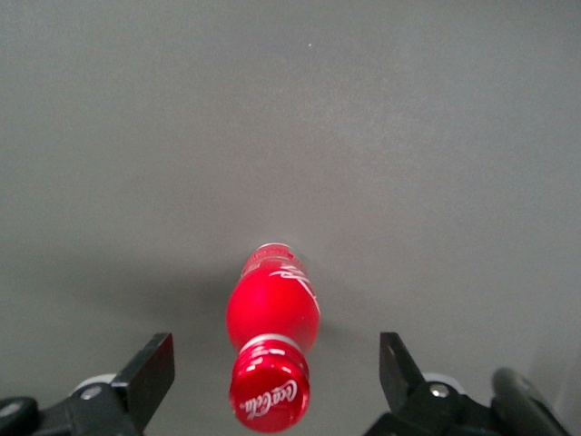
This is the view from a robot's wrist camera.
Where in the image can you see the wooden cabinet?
not in frame
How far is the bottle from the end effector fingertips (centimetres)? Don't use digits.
four centimetres
